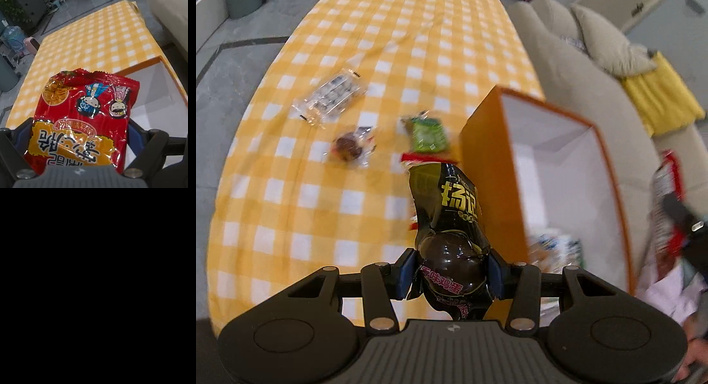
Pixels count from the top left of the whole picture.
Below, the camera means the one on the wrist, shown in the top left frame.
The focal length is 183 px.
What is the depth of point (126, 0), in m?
0.963
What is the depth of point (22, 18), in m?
3.018
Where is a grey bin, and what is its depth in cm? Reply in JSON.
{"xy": [0, 72], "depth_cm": 177.1}
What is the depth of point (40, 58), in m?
0.913
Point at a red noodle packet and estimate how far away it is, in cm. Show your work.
Location: (85, 120)
Edge pixels: (34, 115), (127, 133)
Size in pixels = sqrt((127 - 34)^2 + (133 - 115)^2) = 95 px
True size ≈ 6.3 cm
Distance = focal length * true size / size in pixels = 183 * 6.3 / 95 = 12.1 cm
